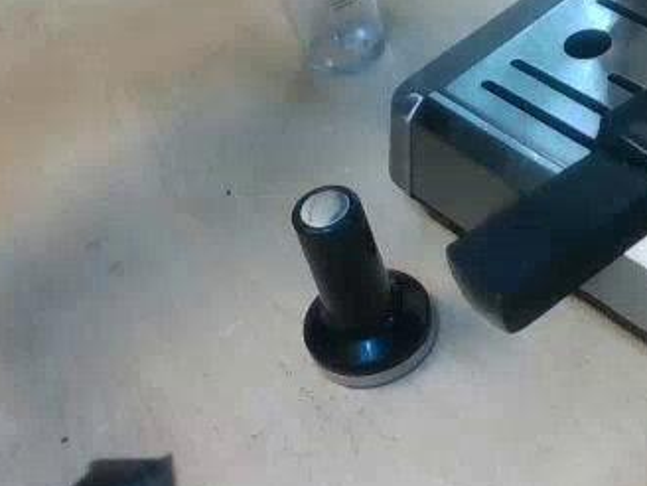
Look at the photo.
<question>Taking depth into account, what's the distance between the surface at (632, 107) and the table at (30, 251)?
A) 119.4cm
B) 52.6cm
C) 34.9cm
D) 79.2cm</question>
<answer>C) 34.9cm</answer>
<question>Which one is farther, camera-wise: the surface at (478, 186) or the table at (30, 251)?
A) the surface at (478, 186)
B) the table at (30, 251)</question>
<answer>B) the table at (30, 251)</answer>
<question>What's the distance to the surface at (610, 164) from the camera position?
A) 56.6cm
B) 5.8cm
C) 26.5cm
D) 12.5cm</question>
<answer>C) 26.5cm</answer>
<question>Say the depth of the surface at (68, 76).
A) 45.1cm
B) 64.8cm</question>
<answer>B) 64.8cm</answer>
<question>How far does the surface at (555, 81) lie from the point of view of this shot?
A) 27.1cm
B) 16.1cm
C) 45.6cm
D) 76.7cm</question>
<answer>C) 45.6cm</answer>
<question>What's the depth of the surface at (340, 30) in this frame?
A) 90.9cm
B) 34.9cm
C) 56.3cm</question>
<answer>C) 56.3cm</answer>
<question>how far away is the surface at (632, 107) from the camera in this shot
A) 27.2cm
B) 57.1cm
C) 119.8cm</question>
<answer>A) 27.2cm</answer>
